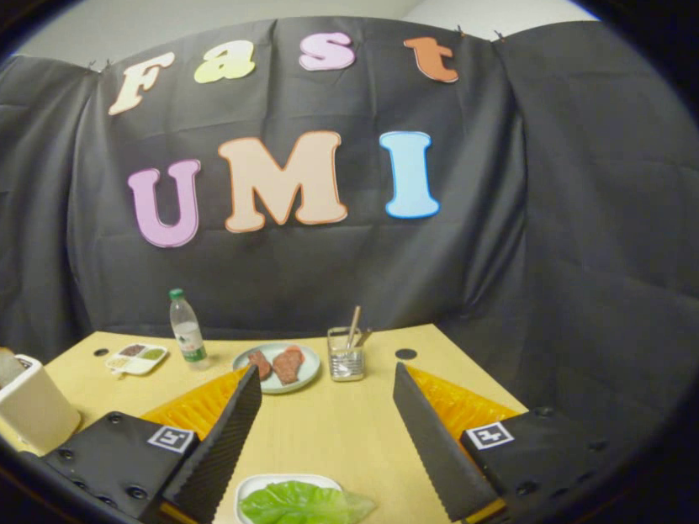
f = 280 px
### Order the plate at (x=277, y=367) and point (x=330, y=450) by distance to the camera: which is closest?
point (x=330, y=450)

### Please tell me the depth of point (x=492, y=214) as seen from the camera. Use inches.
33.7

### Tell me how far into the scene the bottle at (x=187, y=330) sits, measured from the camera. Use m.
0.533

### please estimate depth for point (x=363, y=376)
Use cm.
56.6

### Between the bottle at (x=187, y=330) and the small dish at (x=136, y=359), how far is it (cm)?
23.5

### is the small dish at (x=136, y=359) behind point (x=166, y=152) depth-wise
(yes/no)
no

